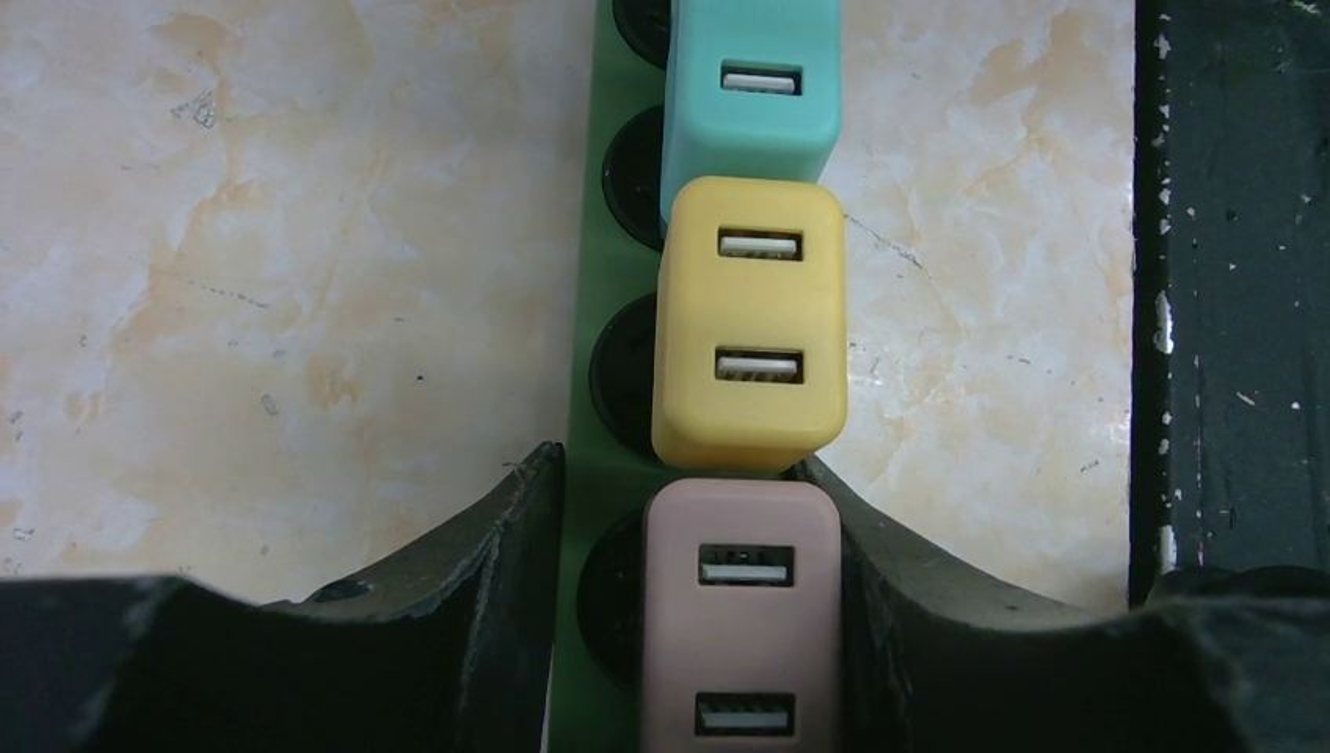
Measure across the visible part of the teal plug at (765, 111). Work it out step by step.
Real span ≈ 2.6 cm
Edge pixels: (665, 111), (839, 111)
Span in pixels = 839 - 665 = 174 px
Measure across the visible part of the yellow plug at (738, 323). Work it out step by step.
Real span ≈ 2.6 cm
Edge pixels: (658, 320), (846, 329)
Span in pixels = sqrt((846 - 658)^2 + (329 - 320)^2) = 188 px
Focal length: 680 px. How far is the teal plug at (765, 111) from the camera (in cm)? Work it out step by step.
Depth = focal length * real span / span in pixels = 680 * 2.6 / 174 = 10.2 cm
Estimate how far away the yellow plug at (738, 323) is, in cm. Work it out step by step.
Depth = focal length * real span / span in pixels = 680 * 2.6 / 188 = 9.4 cm
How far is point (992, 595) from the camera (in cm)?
7.3
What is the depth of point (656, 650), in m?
0.086
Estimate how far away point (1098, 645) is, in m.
0.041
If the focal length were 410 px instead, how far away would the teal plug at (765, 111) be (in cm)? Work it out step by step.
Depth = focal length * real span / span in pixels = 410 * 2.6 / 174 = 6.1 cm
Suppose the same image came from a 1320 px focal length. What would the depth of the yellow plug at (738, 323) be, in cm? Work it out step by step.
Depth = focal length * real span / span in pixels = 1320 * 2.6 / 188 = 18.3 cm
